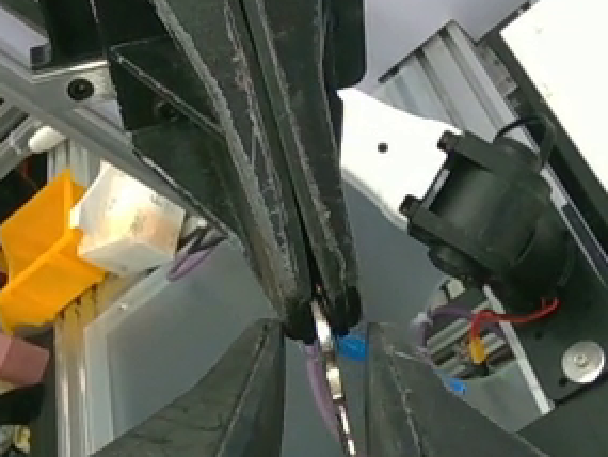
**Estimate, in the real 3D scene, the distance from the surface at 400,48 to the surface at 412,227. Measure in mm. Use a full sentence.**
The actual distance between the surface at 400,48 and the surface at 412,227 is close to 339 mm.

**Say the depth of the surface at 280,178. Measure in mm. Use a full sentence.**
Looking through the camera, the surface at 280,178 is about 142 mm away.

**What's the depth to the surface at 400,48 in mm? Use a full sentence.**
The picture puts the surface at 400,48 at a depth of 802 mm.

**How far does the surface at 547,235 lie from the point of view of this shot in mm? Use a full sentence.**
Looking through the camera, the surface at 547,235 is about 546 mm away.

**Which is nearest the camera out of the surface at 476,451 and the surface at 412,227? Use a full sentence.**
Out of the surface at 476,451 and the surface at 412,227, closest to the camera is the surface at 476,451.

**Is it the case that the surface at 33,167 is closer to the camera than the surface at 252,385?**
No

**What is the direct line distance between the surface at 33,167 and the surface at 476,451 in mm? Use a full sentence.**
Measured point to point, the surface at 33,167 and the surface at 476,451 are 1349 mm apart.

